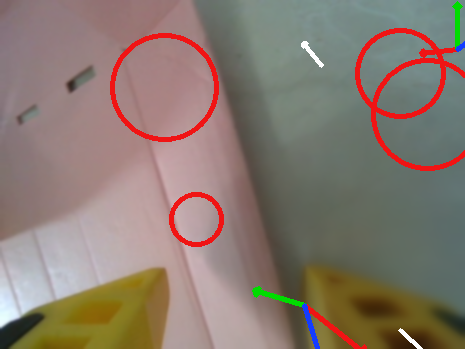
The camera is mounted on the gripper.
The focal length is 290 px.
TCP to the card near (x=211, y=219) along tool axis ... 0.023 metres
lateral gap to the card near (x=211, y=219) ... left 0.008 metres
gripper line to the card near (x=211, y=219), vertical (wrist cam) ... up 0.009 metres
